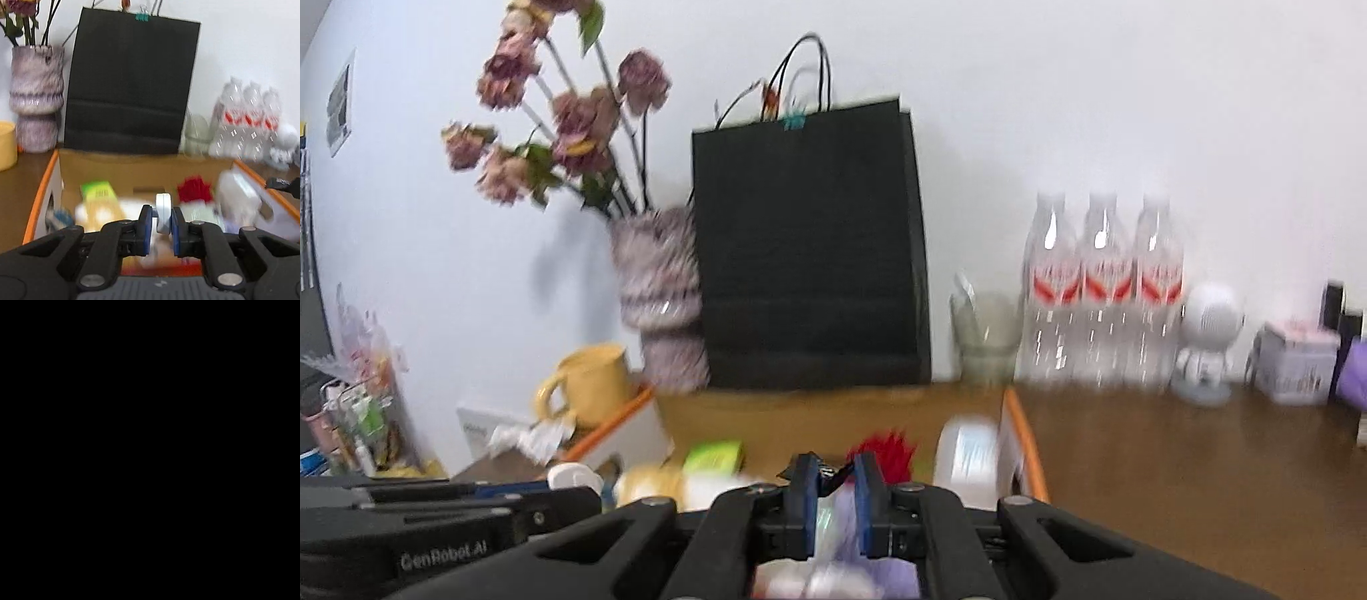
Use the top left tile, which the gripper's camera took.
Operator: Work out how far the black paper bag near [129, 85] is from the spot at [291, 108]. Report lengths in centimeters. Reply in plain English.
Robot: roughly 51.0 cm
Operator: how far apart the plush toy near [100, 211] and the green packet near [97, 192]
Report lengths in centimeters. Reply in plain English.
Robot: Just about 10.2 cm.
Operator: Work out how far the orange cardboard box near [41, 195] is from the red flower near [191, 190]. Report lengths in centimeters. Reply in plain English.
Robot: Around 22.0 cm.
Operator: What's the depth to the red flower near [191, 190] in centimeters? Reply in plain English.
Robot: I'd say 35.7 cm.
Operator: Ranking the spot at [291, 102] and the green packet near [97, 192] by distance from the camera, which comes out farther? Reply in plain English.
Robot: My answer is the spot at [291, 102].
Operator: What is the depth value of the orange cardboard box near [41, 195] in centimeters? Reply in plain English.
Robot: I'd estimate 24.2 cm.
